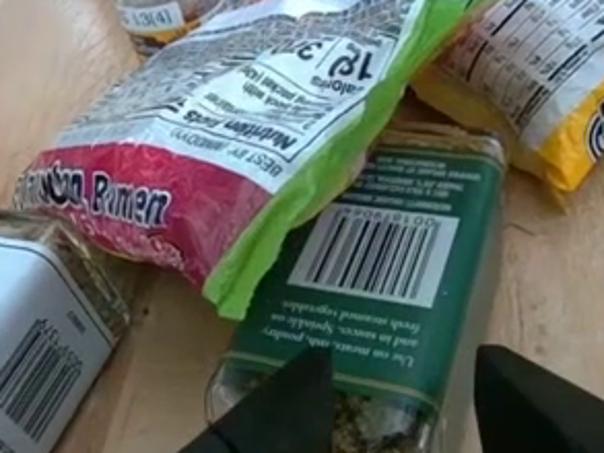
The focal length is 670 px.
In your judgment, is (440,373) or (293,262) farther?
(293,262)

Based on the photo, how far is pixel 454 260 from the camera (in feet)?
0.417

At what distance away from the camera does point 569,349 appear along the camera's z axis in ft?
0.506

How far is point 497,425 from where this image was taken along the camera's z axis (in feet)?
0.299

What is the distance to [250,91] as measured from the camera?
13.4cm

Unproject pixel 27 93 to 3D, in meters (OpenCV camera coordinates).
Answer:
(-0.116, -0.056, 0.292)

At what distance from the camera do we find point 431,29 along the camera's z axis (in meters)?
0.125

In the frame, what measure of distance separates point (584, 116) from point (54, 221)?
0.137 meters

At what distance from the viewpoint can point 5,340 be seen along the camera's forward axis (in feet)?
0.477

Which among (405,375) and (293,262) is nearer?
(405,375)

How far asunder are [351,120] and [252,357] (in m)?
0.047

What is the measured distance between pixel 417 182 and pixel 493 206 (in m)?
0.017

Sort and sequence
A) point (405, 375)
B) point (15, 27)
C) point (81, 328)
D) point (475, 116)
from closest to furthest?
1. point (405, 375)
2. point (81, 328)
3. point (475, 116)
4. point (15, 27)

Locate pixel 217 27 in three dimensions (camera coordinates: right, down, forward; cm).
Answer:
(-2.3, -5.5, 19.0)

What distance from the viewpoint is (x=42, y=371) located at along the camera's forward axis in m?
0.155

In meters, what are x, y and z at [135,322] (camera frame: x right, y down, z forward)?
(-0.046, 0.027, 0.188)

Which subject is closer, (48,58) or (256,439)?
(256,439)

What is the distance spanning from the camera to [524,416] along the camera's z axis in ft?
0.266

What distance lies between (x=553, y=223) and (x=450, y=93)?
0.051 meters

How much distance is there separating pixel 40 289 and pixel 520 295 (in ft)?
0.381

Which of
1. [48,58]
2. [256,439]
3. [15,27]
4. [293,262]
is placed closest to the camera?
[256,439]

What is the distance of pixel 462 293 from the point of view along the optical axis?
0.403 ft
